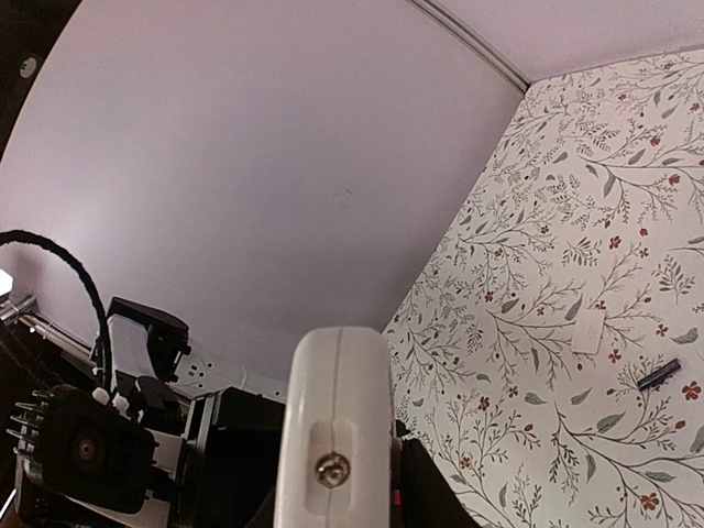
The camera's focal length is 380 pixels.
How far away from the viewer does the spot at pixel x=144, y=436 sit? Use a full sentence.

The estimated depth of the spot at pixel x=144, y=436 from the camera is 0.115 meters.

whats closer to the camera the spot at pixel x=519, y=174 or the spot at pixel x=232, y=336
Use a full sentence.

When the spot at pixel x=519, y=174 and the spot at pixel x=232, y=336 are compared by distance to the camera, the closer is the spot at pixel x=519, y=174.

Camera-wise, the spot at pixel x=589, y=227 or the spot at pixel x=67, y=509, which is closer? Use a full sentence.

For the spot at pixel x=589, y=227 versus the spot at pixel x=67, y=509, closer to the camera is the spot at pixel x=67, y=509.

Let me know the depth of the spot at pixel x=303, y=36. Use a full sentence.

From the viewpoint of this photo, the spot at pixel x=303, y=36 is 0.643 meters away.

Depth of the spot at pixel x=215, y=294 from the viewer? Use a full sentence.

The distance from the camera to the spot at pixel x=215, y=294 is 0.729 meters.

